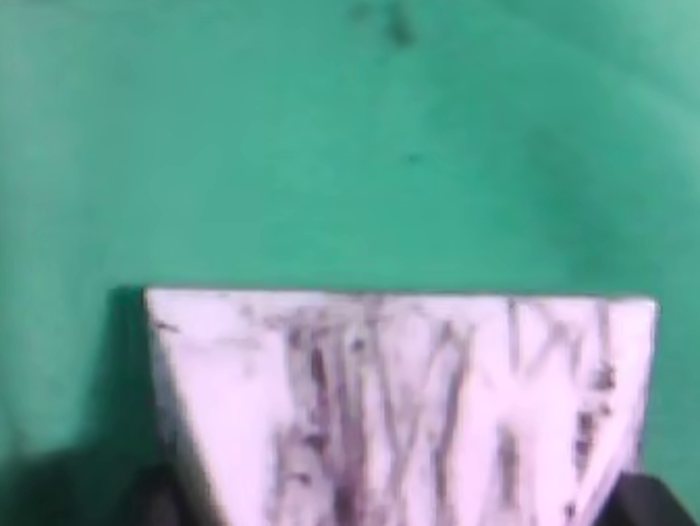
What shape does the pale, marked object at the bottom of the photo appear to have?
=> It looks like a four-sided shape with a straight top edge and sides that slant inward toward the bottom.
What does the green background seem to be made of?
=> It looks like a smooth sheet of fabric or plastic, though the blur makes it hard to be sure.
What is the depth value of point <306, 229>, in inches?
=> 4.9 in.
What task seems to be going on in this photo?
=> The gripper may be reaching for or holding the pale, streaked object over the green surface, but the exact task isn't clear.
Please report the distance between the lens and point <214, 238>. (in inches)
=> 4.9 in.
Which lies at a shorter distance from the camera: point <667, 335> or point <223, 497>?
=> Point <223, 497>.
When you look at this picture and think about how far things are from the camera, which would you say is nearer, point <532, 150> or the spot at <397, 495>?
=> The spot at <397, 495>.
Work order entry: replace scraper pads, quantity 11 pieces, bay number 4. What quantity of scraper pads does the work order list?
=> The work order lists 11 pieces.
